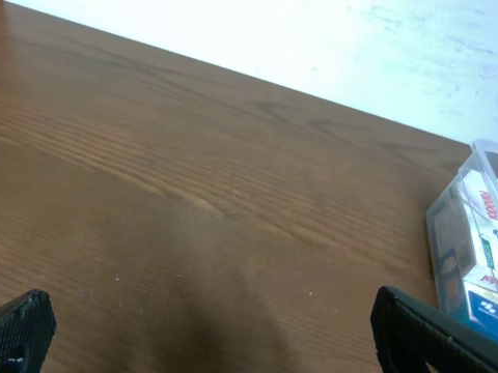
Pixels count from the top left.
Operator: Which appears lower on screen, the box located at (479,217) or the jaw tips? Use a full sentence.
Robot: In the picture, the jaw tips appear lower than the box located at (479,217).
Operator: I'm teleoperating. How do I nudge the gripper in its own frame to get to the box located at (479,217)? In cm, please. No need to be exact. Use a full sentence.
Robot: In the end effector's own frame, reaching the box located at (479,217) takes a move of 26cm to the right, 9cm down and 20cm forward.
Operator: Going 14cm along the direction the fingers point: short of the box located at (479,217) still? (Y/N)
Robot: Y.
